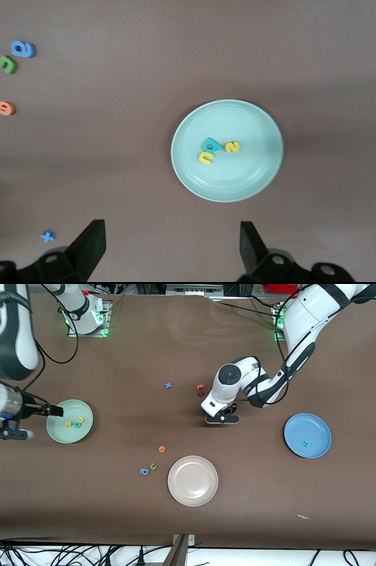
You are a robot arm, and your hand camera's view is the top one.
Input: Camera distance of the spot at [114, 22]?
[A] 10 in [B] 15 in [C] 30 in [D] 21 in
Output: B
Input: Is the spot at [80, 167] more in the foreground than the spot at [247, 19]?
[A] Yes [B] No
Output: B
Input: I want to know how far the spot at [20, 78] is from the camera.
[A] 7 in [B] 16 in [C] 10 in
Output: B
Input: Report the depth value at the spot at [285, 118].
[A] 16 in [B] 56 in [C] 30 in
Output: A
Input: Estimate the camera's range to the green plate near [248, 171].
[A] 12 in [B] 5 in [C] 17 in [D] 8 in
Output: C
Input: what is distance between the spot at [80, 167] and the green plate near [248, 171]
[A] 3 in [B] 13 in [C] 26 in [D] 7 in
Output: B
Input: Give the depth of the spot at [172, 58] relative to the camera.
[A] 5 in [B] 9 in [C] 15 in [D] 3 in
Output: C
